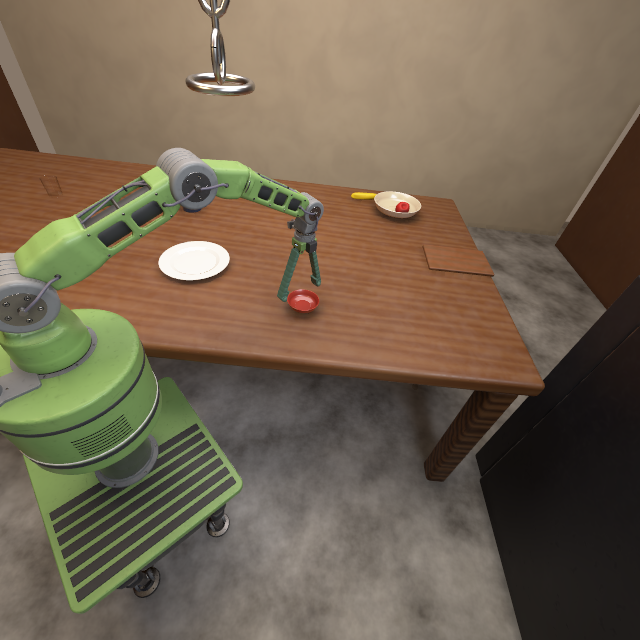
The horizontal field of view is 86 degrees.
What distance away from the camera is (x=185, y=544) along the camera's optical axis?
57.29 inches

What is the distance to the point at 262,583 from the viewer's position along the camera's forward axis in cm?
138.5

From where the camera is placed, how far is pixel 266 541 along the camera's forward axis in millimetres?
1489

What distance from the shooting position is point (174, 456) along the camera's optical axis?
120.1 cm

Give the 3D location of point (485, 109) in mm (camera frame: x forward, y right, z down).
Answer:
(2996, 1438, -1829)

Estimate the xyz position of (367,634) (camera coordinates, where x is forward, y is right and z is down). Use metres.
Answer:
(1.303, 0.180, 1.189)

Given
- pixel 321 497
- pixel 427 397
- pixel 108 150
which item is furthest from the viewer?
pixel 108 150

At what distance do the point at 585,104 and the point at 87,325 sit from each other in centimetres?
396.3

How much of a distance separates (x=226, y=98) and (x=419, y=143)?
70.53 inches

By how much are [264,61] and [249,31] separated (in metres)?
0.214

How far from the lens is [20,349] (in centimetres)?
70.7

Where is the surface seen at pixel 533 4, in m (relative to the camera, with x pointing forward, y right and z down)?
(2.524, 1.563, -2.309)

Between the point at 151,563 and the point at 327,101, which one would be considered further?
the point at 327,101

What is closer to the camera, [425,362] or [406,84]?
[425,362]

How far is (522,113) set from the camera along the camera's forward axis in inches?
118.11

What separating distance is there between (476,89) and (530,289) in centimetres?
175.6

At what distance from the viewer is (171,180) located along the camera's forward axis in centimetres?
71.8

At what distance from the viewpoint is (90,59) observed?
291.5 cm

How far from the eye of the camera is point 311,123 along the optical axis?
315.2cm

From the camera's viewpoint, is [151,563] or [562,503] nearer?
[151,563]

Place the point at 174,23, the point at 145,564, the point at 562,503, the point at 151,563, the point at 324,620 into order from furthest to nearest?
the point at 174,23, the point at 324,620, the point at 562,503, the point at 151,563, the point at 145,564

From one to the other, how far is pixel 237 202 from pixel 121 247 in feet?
4.002

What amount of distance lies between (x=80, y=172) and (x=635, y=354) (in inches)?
103.18
